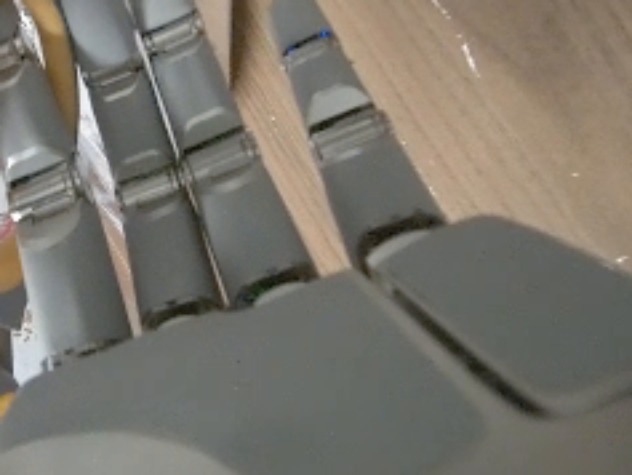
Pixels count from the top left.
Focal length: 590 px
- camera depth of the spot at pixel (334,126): 0.113 meters.
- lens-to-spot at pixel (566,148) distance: 0.222 meters.
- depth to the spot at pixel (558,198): 0.235 meters.
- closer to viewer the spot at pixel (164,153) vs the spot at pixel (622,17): The spot at pixel (164,153).
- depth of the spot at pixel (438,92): 0.239 meters.
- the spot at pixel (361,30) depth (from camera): 0.245 meters.
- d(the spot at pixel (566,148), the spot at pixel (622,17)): 0.043 meters.
